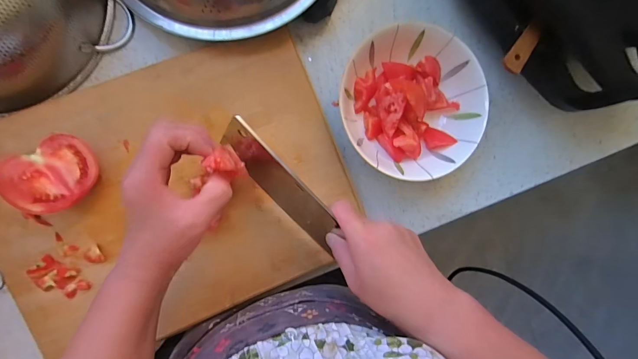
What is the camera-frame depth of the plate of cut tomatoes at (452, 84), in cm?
40.5
